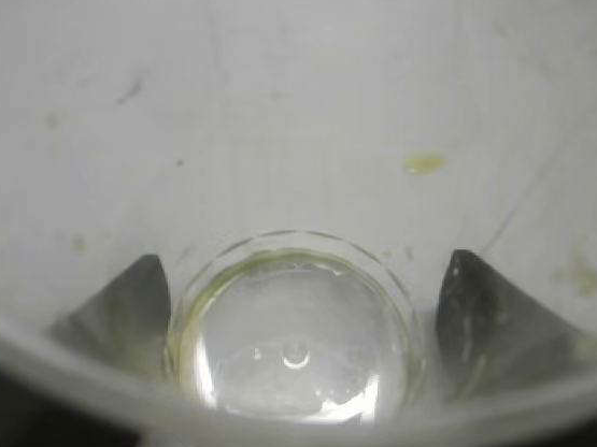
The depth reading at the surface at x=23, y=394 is 2.8 inches.
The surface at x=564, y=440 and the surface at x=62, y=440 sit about 2.7 inches from each other.
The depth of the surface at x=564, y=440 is 3.0 inches.
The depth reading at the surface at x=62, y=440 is 2.9 inches.
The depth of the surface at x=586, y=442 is 2.7 inches.
